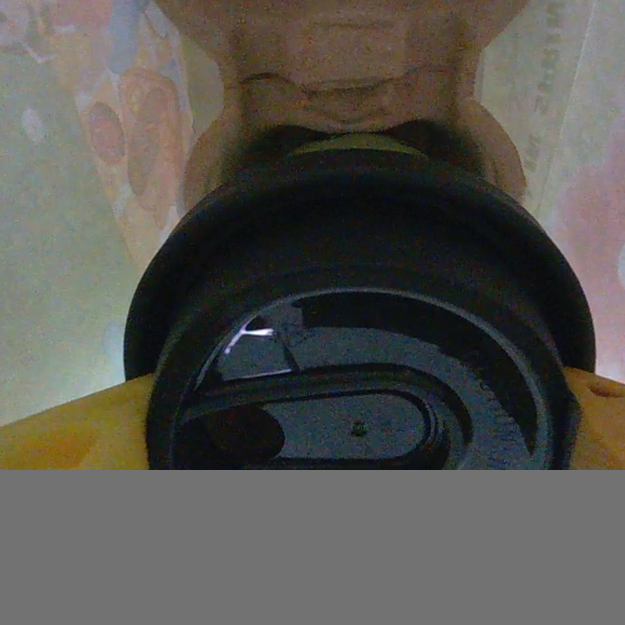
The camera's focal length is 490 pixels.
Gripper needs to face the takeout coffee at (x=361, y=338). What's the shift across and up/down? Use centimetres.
0.1 to the left, then 2.6 up
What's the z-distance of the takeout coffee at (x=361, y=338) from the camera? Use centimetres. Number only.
7.0
